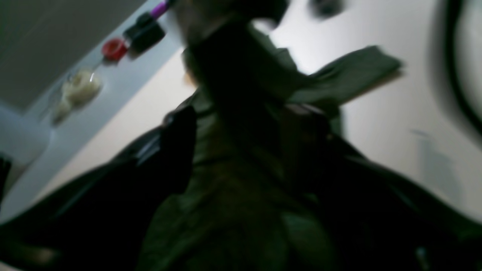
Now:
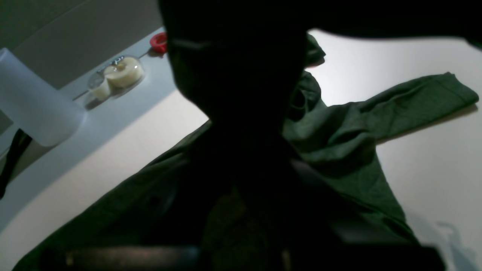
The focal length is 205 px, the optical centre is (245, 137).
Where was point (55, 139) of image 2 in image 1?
[28, 161]
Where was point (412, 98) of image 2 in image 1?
[338, 75]
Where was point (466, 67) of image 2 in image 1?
[385, 39]
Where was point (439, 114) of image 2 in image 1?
[360, 87]
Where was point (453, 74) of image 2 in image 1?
[374, 46]
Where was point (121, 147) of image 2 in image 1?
[90, 159]
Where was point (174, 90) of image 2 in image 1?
[132, 97]
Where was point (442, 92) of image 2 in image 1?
[363, 66]
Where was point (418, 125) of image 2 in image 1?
[343, 100]
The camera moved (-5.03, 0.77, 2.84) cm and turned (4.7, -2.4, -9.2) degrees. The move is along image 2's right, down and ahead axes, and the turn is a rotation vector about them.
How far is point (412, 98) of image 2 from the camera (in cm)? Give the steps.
Match in image 1: (338, 75)
Lens distortion: small
Without the rotation = (338, 75) rotated by (-4.7, 2.4, 9.2) degrees = (354, 108)
Parallax in x = 354 - 412 = -58 px
Pixels from centre = 354 - 245 = 109 px
Depth = (focal length * move right - pixels from centre * move ahead) / parallax = (205 * (-5.03) - 109 * 2.84) / (-58) = (-1031.15 - 309.56) / (-58) = -1340.71 / (-58) = 23.1 cm
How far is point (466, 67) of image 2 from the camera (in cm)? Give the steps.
Match in image 1: (385, 39)
Lens distortion: too large to triangulate
Depth: about 23.5 cm
